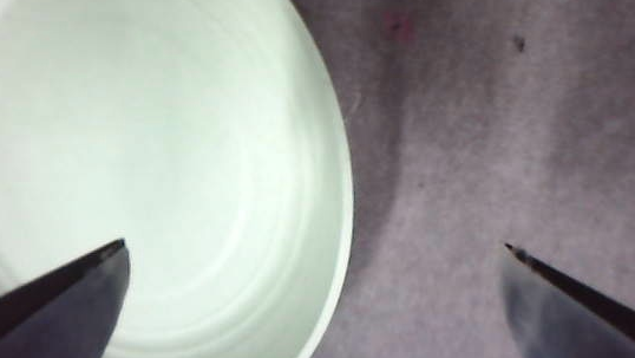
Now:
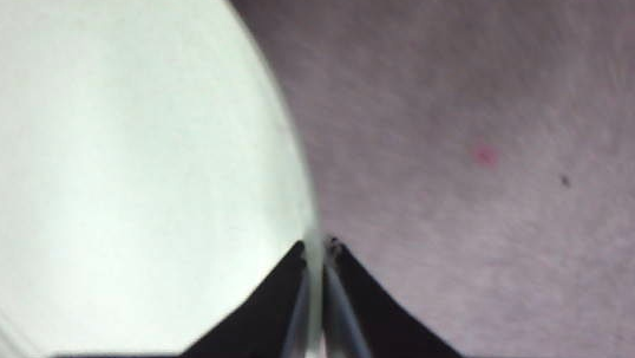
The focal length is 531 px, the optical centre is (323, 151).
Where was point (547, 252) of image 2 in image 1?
[508, 160]
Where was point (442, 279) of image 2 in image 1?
[367, 218]
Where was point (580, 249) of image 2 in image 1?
[556, 149]
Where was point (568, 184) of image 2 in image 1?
[529, 54]
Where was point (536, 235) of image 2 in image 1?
[490, 138]
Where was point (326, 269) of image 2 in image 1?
on the gripper
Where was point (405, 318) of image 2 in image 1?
on the gripper
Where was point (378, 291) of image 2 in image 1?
on the gripper
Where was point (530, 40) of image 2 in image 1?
out of view
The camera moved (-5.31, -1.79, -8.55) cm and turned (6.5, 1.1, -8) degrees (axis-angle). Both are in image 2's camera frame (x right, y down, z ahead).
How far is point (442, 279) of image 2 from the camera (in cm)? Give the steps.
Match in image 1: (367, 218)
Lens distortion: small
With the camera's turn undone = (367, 218) rotated by (-6.5, -1.1, 8) degrees = (343, 285)
Shift in x = 343 - 442 = -99 px
Pixels from centre = 343 - 323 = 20 px
Depth = (focal length × move right - pixels from centre × move ahead) / shift = (531 × (-5.31) - 20 × (-8.55)) / (-99) = (-2819.61 - (-171)) / (-99) = -2648.61 / (-99) = 26.8 cm
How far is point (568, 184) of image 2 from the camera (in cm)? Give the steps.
Match in image 1: (529, 54)
Lens distortion: small
With the camera's turn undone = (529, 54) rotated by (-6.5, -1.1, 8) degrees = (522, 144)
Shift in x = 522 - 568 = -46 px
Pixels from centre = 522 - 323 = 199 px
Depth = (focal length × move right - pixels from centre × move ahead) / shift = (531 × (-5.31) - 199 × (-8.55)) / (-46) = (-2819.61 - (-1701.45)) / (-46) = -1118.16 / (-46) = 24.3 cm
